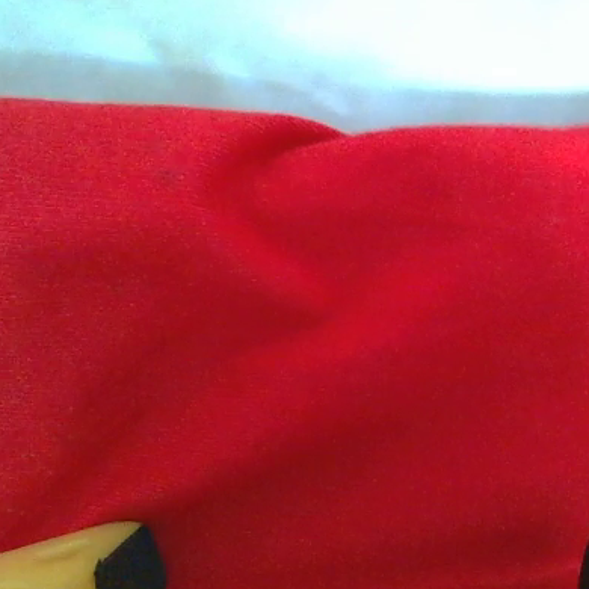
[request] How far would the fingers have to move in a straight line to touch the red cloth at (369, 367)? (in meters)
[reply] 0.030m
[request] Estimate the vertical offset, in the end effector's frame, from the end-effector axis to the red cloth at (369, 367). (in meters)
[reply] up 0.027m
